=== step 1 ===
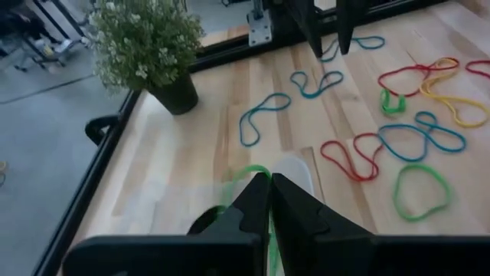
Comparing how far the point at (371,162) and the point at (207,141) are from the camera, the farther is the point at (207,141).
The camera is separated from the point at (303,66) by 18.2 inches.
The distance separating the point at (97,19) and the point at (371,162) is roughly 15.7 inches.
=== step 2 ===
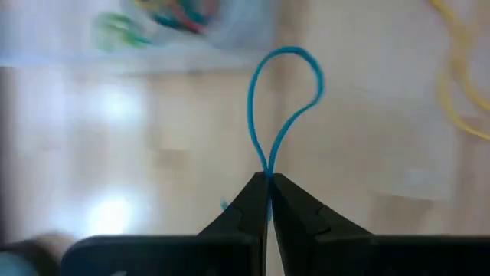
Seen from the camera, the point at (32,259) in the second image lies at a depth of 10.4 inches.
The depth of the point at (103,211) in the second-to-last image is 14.9 inches.
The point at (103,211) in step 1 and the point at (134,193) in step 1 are 2.1 inches apart.
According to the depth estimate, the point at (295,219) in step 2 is 2.7 inches from the camera.
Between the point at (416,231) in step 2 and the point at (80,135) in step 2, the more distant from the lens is the point at (80,135) in step 2.
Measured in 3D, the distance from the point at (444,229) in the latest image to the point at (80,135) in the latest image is 12.2 inches.
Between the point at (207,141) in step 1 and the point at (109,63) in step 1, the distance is 7.1 inches.
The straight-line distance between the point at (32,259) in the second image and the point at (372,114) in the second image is 14.1 inches.
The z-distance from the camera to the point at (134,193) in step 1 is 15.1 inches.
